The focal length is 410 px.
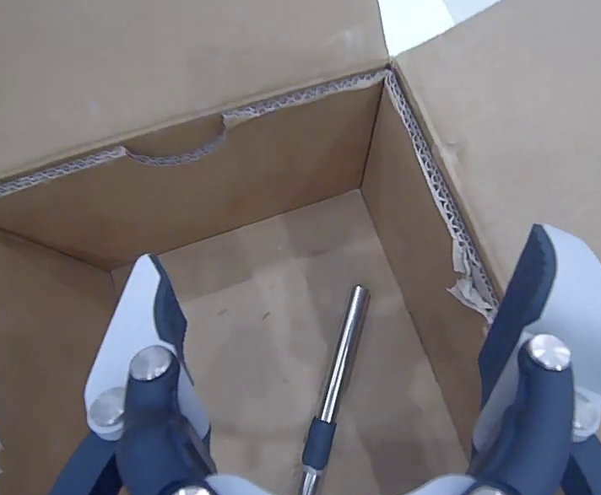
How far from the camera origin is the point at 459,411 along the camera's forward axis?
27.8cm

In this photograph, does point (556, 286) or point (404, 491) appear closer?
point (556, 286)

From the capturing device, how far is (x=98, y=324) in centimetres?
30.7

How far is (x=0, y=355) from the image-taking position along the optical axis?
0.208m

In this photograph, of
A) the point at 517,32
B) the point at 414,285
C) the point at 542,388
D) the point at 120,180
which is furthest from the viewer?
the point at 414,285

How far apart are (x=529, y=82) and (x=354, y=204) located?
0.622 ft

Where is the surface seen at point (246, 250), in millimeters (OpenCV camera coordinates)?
(-43, 5, 343)

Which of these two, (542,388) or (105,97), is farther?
(105,97)

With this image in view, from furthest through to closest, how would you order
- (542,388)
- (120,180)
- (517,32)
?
1. (120,180)
2. (517,32)
3. (542,388)

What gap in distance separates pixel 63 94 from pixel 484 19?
199mm

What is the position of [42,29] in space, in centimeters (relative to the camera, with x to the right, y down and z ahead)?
(-10.9, -9.1, 17.8)

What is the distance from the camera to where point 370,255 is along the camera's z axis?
1.095 feet

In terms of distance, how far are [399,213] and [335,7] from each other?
0.131 m

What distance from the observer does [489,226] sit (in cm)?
17.6

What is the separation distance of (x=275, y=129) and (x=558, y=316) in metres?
0.177

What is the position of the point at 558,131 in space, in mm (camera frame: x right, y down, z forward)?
(114, -50, 163)

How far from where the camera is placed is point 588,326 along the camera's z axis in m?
0.077

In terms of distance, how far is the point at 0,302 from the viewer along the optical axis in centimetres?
22.0

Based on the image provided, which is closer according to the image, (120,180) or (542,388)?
(542,388)

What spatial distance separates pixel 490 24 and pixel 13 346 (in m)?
0.280

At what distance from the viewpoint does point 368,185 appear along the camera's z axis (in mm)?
316

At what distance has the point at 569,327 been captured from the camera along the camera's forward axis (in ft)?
0.257
